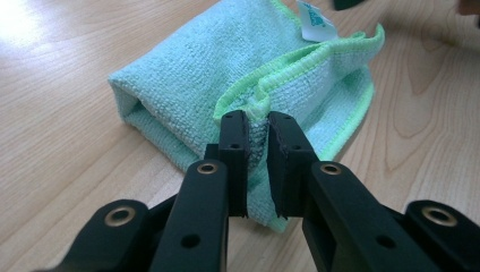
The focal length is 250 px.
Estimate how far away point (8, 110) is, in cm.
14.2
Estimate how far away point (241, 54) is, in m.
0.138
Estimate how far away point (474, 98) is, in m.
0.170
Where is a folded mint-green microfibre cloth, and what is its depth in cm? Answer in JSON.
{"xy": [238, 74], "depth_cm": 12.9}
